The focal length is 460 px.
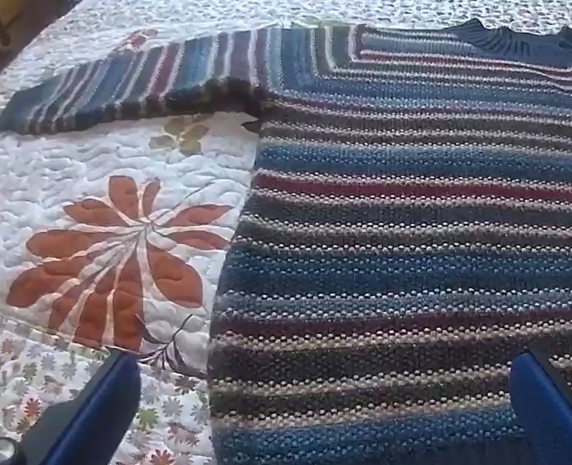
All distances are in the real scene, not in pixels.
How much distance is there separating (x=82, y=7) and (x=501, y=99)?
763mm

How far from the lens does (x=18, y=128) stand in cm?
48.9

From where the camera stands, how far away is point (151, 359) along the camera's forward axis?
0.28 meters

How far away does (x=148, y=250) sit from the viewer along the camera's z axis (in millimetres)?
331

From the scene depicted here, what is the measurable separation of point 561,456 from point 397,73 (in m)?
0.41

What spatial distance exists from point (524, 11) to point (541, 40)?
0.11 m

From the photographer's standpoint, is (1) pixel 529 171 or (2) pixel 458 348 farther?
(1) pixel 529 171

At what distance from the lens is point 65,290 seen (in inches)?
12.73

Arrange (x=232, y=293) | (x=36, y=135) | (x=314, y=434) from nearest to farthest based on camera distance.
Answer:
(x=314, y=434) → (x=232, y=293) → (x=36, y=135)

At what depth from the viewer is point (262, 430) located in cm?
23.1

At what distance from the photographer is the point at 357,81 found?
0.42 m

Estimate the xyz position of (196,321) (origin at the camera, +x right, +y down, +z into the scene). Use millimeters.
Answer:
(-58, 57, 289)

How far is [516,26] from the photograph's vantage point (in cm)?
49.5

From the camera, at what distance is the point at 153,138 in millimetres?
419

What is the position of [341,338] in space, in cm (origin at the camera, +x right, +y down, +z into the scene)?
(3.1, 6.0, 25.7)

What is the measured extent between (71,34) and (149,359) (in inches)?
24.38

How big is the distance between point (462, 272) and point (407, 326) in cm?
5.2

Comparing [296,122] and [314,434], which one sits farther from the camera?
[296,122]

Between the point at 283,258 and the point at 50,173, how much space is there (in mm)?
274

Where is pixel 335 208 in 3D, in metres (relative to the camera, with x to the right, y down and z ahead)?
(0.034, -0.016, 0.318)

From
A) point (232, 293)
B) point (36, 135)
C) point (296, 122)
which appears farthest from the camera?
point (36, 135)

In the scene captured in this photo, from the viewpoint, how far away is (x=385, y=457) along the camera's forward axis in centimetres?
21.2

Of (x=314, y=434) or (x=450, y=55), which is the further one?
(x=450, y=55)
